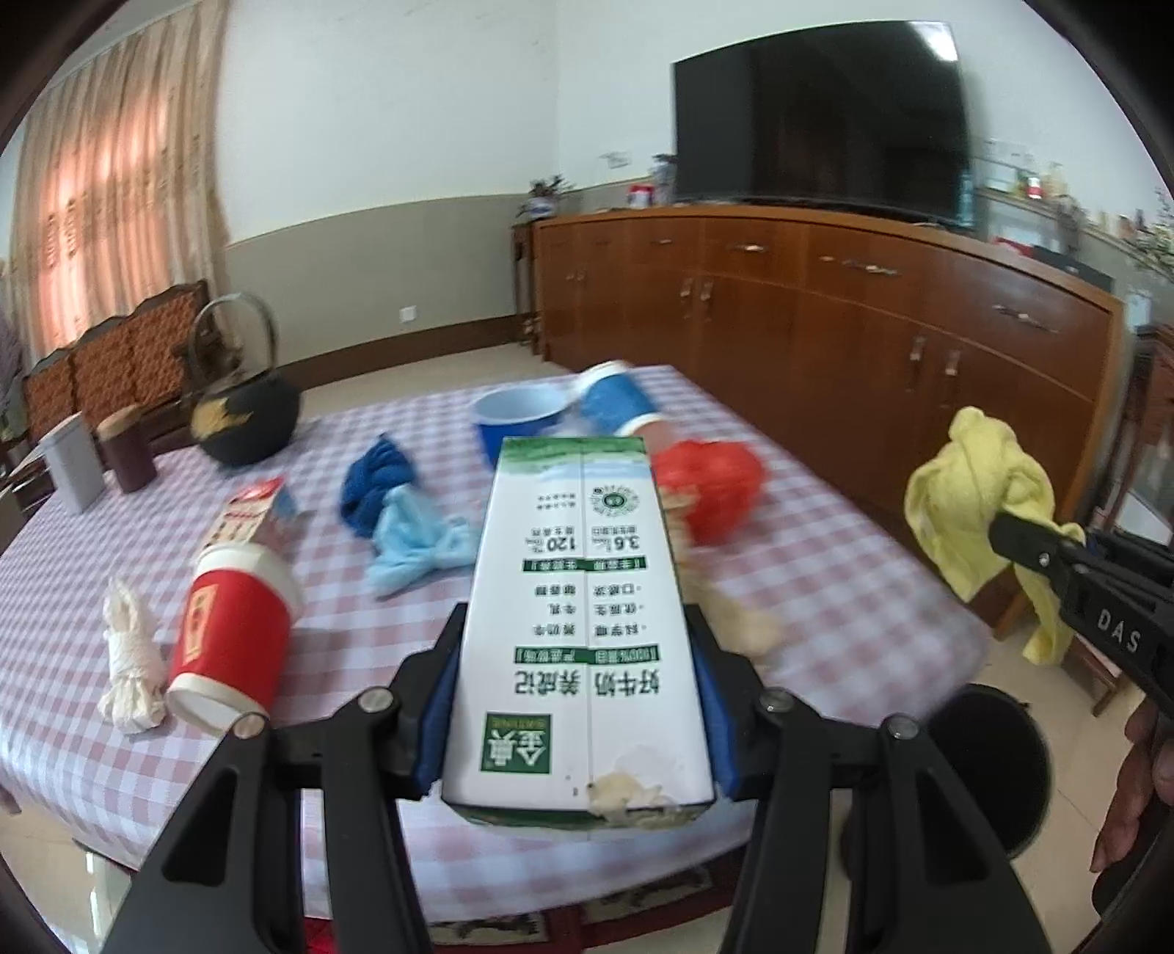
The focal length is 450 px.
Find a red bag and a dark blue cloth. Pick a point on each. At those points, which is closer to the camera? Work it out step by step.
Red bag: at (723, 475), depth ≈ 25.2 cm
Dark blue cloth: at (381, 468), depth ≈ 29.7 cm
Depths: 25.2 < 29.7
Closer: red bag
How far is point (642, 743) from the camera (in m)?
0.08
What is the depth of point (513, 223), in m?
2.32
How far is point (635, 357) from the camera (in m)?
1.63
